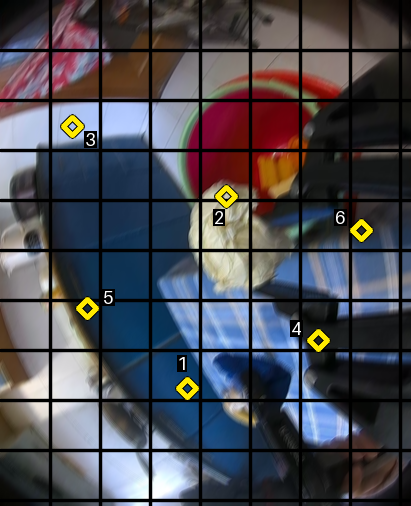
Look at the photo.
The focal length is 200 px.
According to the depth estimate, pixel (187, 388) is 60.9 cm from the camera.
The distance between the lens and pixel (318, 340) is 6.0 cm.
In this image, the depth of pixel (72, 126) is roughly 73.6 cm.
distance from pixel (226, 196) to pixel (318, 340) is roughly 7.9 cm
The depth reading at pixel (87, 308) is 56.9 cm.
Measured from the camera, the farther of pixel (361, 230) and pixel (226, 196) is pixel (361, 230).
